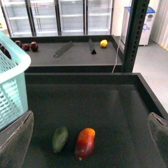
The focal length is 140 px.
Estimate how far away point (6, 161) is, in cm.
6.9
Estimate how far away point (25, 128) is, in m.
0.085
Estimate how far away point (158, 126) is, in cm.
8.7
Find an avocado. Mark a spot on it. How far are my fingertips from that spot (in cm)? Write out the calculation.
Where the fingertips would meet: pixel (90, 116), depth ~ 10.0 cm
Avocado: pixel (60, 139), depth ~ 49.2 cm
Forward = object depth - fingertip depth = 49.2 - 10.0 = 39.2 cm
Right of the fingertips ~ -7.6 cm
Down from the fingertips ~ 16.7 cm
Straight-line distance = sqrt(forward**2 + right**2 + down**2) = sqrt(39.2**2 + (-7.6)**2 + 16.7**2) = 43.3 cm
